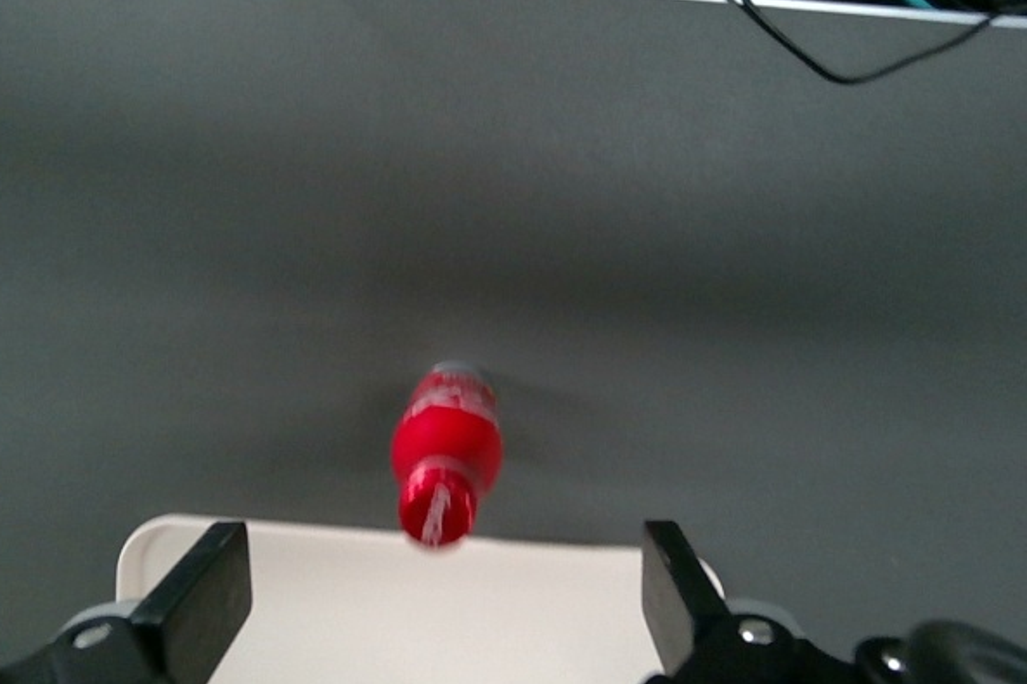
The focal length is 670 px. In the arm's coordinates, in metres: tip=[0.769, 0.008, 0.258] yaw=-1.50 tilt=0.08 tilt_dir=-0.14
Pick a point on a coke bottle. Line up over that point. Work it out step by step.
Coke bottle: pixel (447, 452)
Where the gripper would land: (456, 402)
Error right in the image ≈ -0.003 m
Error up in the image ≈ -0.015 m
Image right, in the arm's axes = (cos(yaw), sin(yaw)) = (cos(-1.50), sin(-1.50)) = (0.071, -0.997)
Image up, in the arm's axes = (-sin(yaw), cos(yaw)) = (0.997, 0.071)
Move = error right * image right + error up * image up = -0.003 * (0.071, -0.997) + (-0.015) * (0.997, 0.071) = (-0.015, 0.002) m
Goal = tip + move = (0.769, 0.008) + (-0.015, 0.002) = (0.754, 0.010) m
Distance to move = sqrt((-0.015)^2 + 0.002^2) = 0.015 m
Lined up already (within 0.02 m)? 0.015 < 0.02, so yes
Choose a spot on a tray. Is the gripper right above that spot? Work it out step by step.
Tray: pixel (542, 632)
Where the gripper would land: (456, 402)
Error right in the image ≈ 0.049 m
Error up in the image ≈ -0.171 m
Image right, in the arm's axes = (cos(yaw), sin(yaw)) = (cos(-1.50), sin(-1.50)) = (0.071, -0.997)
Image up, in the arm's axes = (-sin(yaw), cos(yaw)) = (0.997, 0.071)
Move = error right * image right + error up * image up = 0.049 * (0.071, -0.997) + (-0.171) * (0.997, 0.071) = (-0.167, -0.061) m
Goal = tip + move = (0.769, 0.008) + (-0.167, -0.061) = (0.602, -0.053) m
Distance to move = sqrt((-0.167)^2 + (-0.061)^2) = 0.178 m
Lined up (within 0.02 m)? 0.178 >= 0.02, so no
